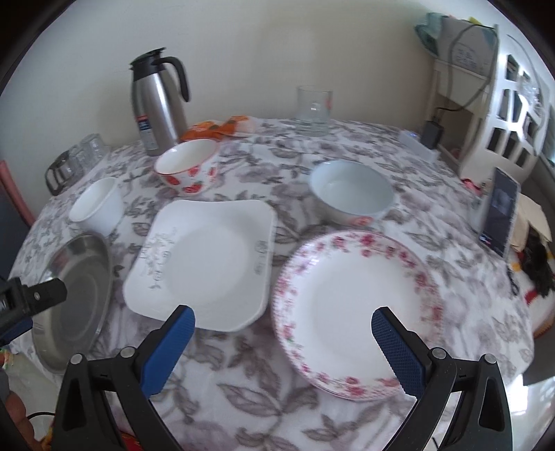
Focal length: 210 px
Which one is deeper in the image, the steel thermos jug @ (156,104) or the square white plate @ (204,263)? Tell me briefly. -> the steel thermos jug
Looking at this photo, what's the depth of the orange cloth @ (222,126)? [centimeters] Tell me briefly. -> The depth is 42.5 centimeters.
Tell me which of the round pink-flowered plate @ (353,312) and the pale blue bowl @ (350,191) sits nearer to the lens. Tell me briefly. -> The round pink-flowered plate, I think.
